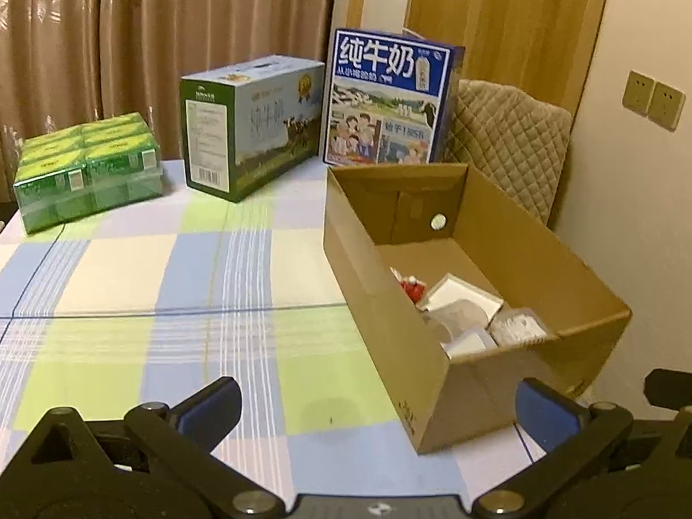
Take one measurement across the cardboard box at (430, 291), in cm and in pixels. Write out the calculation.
Real span ~ 24.7 cm
Edges: (357, 324), (555, 236)
Span in pixels = sqrt((555 - 357)**2 + (324 - 236)**2) = 217 px
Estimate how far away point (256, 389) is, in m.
0.396
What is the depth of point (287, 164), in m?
0.775
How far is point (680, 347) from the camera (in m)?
0.726
